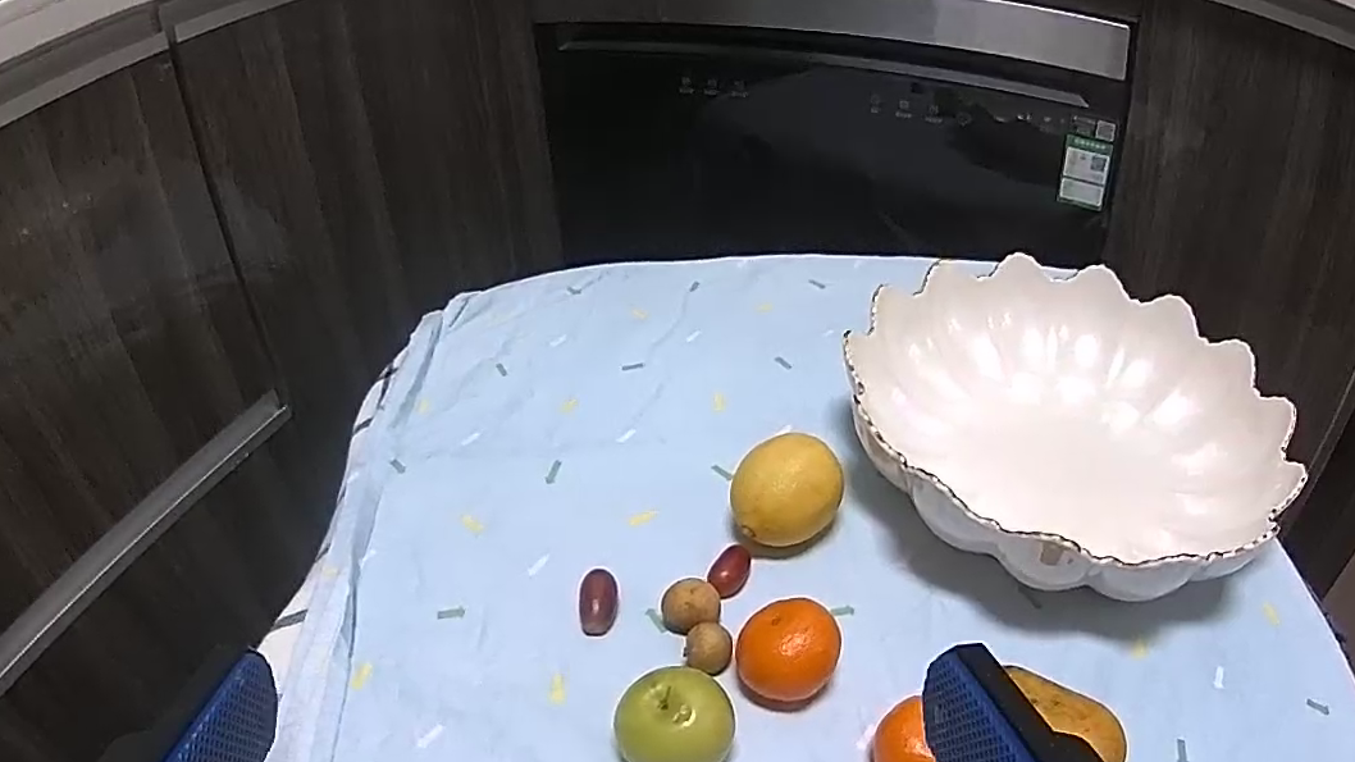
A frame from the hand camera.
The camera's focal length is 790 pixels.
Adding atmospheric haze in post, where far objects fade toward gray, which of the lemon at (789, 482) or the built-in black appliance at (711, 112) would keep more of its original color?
the lemon
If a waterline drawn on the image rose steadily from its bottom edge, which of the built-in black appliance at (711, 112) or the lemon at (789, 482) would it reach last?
the built-in black appliance
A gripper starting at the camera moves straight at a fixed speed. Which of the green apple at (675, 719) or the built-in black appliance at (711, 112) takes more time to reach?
the built-in black appliance
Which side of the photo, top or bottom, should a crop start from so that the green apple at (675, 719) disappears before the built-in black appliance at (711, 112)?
bottom
